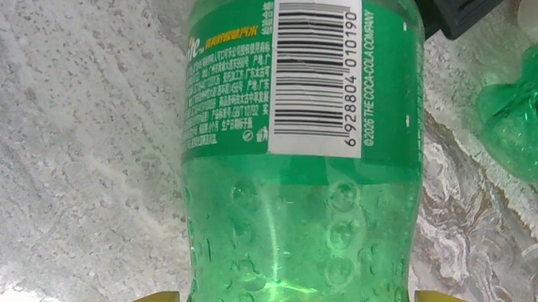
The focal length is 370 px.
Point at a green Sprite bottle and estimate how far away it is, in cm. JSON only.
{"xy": [300, 185], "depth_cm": 7.0}
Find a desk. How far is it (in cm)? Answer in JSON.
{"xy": [70, 138], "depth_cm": 13.6}
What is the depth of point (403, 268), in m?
0.081
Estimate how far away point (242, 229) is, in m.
0.072
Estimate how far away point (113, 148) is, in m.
0.140
